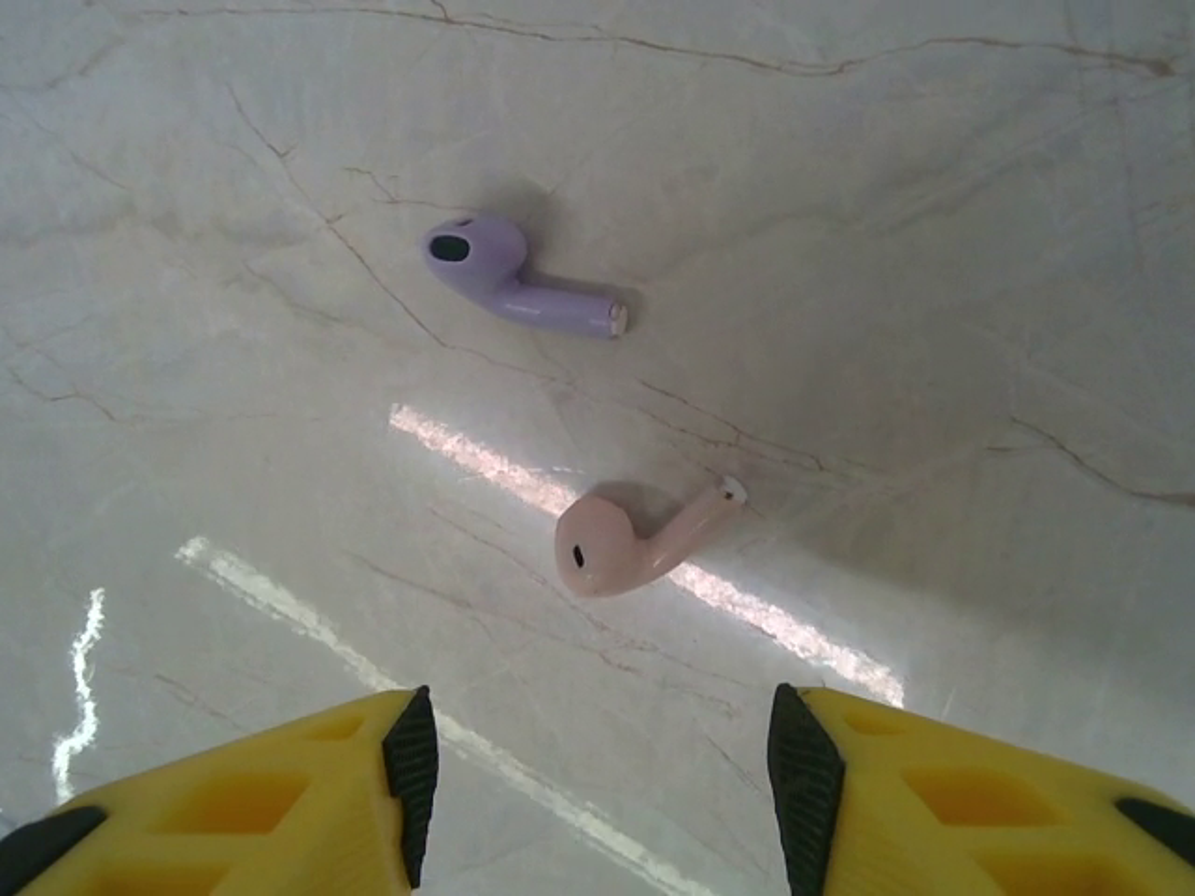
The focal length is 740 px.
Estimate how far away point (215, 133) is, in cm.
13.3
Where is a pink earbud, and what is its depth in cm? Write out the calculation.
Pixel: (626, 542)
Opposite edges: (556, 547), (712, 532)
Size in the image = √((712 - 556)² + (547 - 532)²) = 157 px
Actual size ≈ 2.6 cm
Depth = focal length × actual size / size in the image = 740 × 2.6 / 157 = 12.3 cm
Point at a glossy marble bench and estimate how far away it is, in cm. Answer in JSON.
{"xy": [971, 224], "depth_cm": 9.6}
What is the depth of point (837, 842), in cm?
6.9
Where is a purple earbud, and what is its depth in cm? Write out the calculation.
Pixel: (514, 271)
Opposite edges: (438, 226), (605, 336)
Size in the image = √((605 - 438)² + (336 - 226)²) = 200 px
Actual size ≈ 2.9 cm
Depth = focal length × actual size / size in the image = 740 × 2.9 / 200 = 10.7 cm
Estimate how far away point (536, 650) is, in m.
0.138
